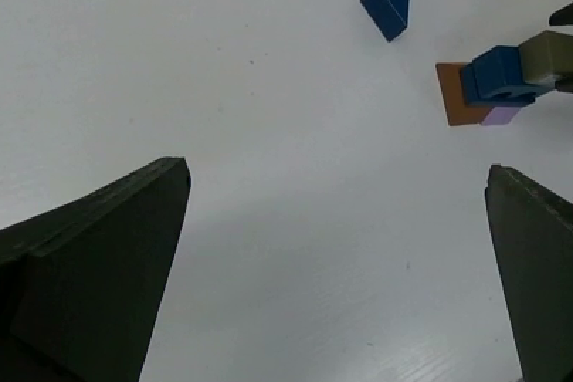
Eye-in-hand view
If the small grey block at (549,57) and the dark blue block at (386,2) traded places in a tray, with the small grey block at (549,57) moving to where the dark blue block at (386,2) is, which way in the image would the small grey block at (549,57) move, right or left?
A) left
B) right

A)

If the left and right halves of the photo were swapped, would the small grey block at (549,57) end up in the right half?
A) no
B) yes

A)

